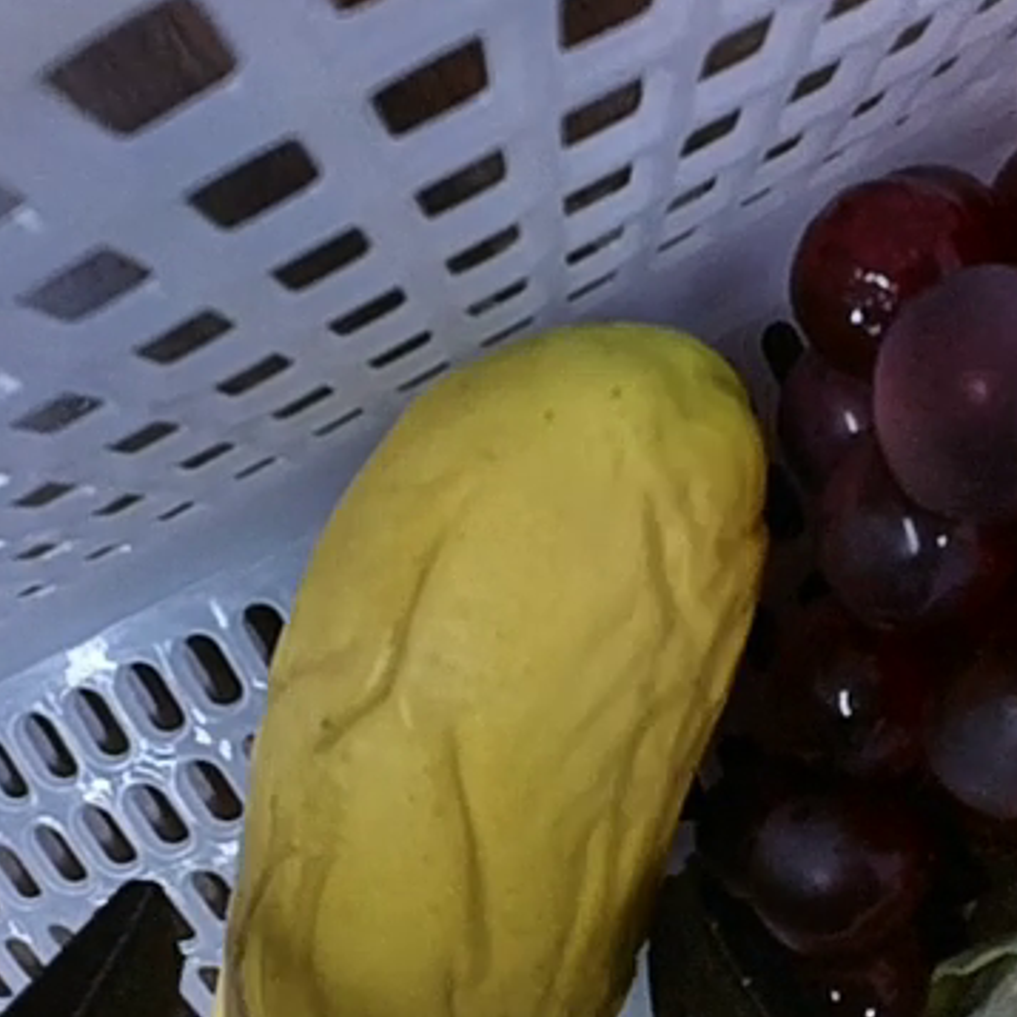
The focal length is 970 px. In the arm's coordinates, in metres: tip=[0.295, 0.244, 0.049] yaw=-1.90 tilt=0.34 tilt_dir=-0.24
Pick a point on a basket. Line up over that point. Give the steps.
Basket: pixel (12, 141)
Spot straight below the gripper: (411, 929)
Gap right in the picture ≈ -0.012 m
Gap up in the picture ≈ 0.069 m
Picture right, in the arm's axes = (cos(yaw), sin(yaw)) = (cos(-1.90), sin(-1.90)) = (-0.323, -0.946)
Picture up, in the arm's axes = (-sin(yaw), cos(yaw)) = (0.946, -0.323)
Move = gap right · picture right + gap up · picture up = -0.012 · (-0.323, -0.946) + 0.069 · (0.946, -0.323) = (0.069, -0.011) m
Goal = tip + move = (0.295, 0.244) + (0.069, -0.011) = (0.364, 0.233) m
Distance to move = √(0.069² + (-0.011)²) = 0.070 m
Lined up already (within 0.02 m)? 0.070 ≥ 0.02, so no
